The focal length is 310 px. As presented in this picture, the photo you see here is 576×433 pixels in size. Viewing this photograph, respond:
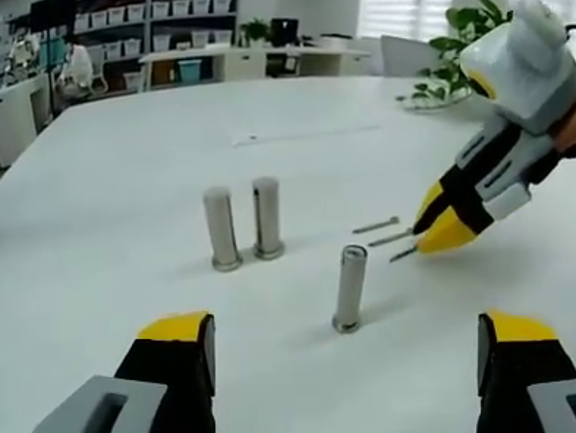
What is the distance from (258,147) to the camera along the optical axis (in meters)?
0.47

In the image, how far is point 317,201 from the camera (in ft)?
1.09

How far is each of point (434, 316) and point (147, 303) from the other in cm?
20.9

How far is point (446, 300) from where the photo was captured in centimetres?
20.7

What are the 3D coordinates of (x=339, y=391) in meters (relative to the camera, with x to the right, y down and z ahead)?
(0.025, 0.101, 0.157)

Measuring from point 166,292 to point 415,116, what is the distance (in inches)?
25.53

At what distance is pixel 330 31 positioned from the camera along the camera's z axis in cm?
422.8

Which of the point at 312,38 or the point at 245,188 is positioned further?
the point at 312,38

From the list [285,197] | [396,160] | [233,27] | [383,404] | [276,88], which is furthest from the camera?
[233,27]

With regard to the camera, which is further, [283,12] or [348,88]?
[283,12]

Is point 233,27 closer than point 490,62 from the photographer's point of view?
No

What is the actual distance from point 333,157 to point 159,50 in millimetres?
4866

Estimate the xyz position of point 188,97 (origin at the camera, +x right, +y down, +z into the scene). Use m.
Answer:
(-0.292, -0.323, 0.802)

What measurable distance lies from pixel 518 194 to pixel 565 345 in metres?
0.13

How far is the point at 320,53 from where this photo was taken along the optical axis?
10.142ft

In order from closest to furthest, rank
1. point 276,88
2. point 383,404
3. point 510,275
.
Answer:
1. point 383,404
2. point 510,275
3. point 276,88

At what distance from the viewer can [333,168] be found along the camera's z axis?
406mm

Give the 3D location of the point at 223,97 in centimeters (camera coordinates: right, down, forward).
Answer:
(-18.2, -31.3, 78.3)

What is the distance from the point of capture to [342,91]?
2.844 feet

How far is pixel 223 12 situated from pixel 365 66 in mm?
2741

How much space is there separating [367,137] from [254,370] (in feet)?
1.45

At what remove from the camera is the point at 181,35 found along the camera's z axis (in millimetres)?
4074

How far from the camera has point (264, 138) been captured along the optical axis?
1.645 feet
